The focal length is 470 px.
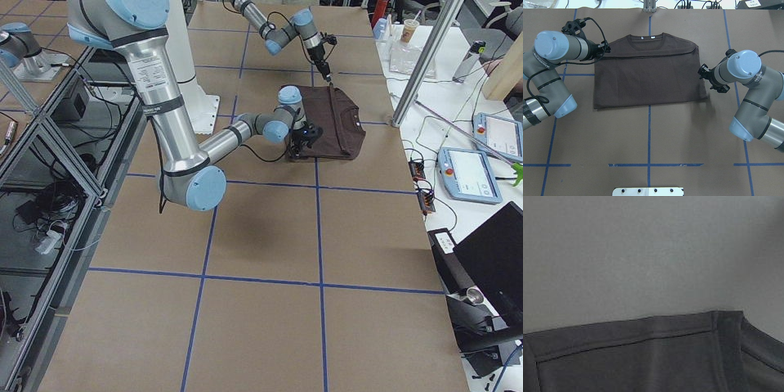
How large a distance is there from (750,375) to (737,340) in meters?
0.025

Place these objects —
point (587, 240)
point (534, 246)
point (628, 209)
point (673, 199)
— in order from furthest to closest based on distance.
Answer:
point (673, 199) > point (628, 209) > point (587, 240) > point (534, 246)

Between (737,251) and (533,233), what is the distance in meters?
0.158

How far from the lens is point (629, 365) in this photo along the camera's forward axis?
0.278m

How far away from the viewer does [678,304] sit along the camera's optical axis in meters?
0.317

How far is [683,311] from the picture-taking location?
1.038 feet

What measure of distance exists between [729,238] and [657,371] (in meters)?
0.130

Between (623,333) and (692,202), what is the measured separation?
5.04 inches

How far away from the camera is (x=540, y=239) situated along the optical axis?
0.931ft

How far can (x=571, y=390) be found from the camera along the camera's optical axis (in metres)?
0.255

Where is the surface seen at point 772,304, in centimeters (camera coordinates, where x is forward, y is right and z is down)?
(35.9, 8.6, 0.8)

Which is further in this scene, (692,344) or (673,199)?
(673,199)

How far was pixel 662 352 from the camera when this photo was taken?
0.294 m

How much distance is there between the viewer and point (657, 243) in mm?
329

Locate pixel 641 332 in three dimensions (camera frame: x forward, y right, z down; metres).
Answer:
(0.293, -0.008, 0.024)

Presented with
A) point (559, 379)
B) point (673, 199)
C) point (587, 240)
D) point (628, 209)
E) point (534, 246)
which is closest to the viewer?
point (559, 379)

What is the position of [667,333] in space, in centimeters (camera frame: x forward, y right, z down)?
(30.3, 0.8, 2.5)

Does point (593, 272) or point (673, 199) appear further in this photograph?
point (673, 199)

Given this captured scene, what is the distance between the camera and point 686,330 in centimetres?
31.1

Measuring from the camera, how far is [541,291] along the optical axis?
270 mm

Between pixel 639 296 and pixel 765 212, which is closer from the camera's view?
pixel 639 296

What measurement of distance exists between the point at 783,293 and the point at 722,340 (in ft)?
0.254

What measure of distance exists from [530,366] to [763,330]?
0.568 ft
